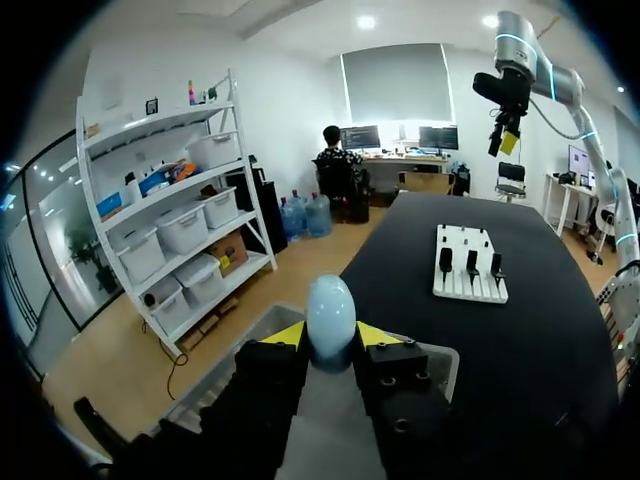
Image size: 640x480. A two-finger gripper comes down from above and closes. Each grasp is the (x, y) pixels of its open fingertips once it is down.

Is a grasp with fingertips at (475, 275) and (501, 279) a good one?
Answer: No

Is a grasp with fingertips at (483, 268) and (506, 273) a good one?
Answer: Yes

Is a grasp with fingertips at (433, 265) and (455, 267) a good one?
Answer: Yes

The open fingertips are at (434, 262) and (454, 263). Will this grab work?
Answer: Yes

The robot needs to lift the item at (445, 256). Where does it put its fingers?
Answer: [[433, 266], [455, 269]]

